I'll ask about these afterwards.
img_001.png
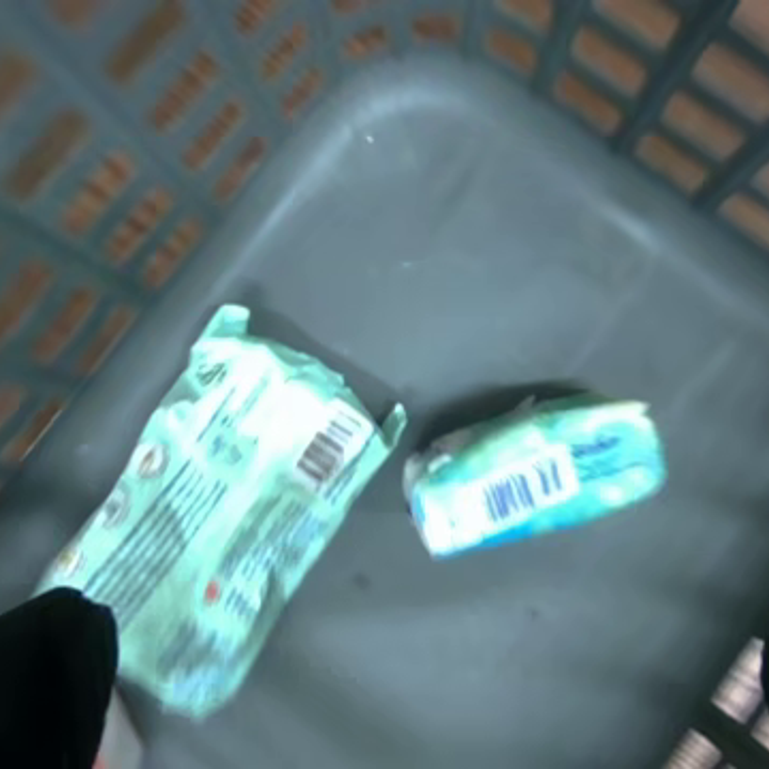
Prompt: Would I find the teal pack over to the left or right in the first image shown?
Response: right

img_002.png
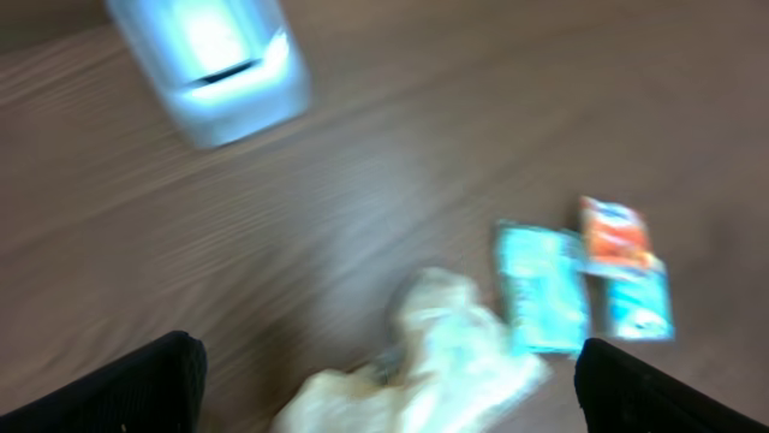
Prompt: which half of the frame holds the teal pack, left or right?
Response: right

